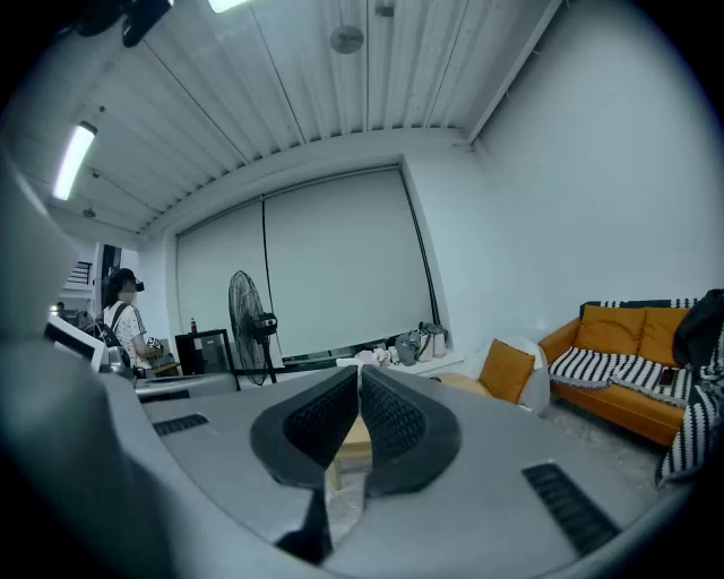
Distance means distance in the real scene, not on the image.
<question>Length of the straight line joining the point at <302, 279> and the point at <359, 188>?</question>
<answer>About 112.9cm.</answer>
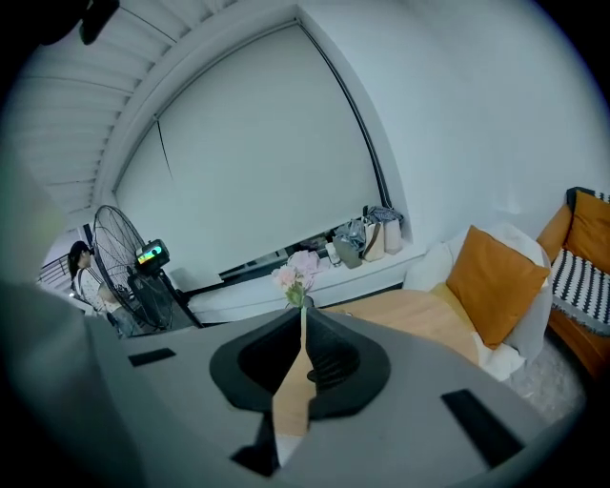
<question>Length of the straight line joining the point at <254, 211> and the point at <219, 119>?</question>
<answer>About 79.3cm.</answer>
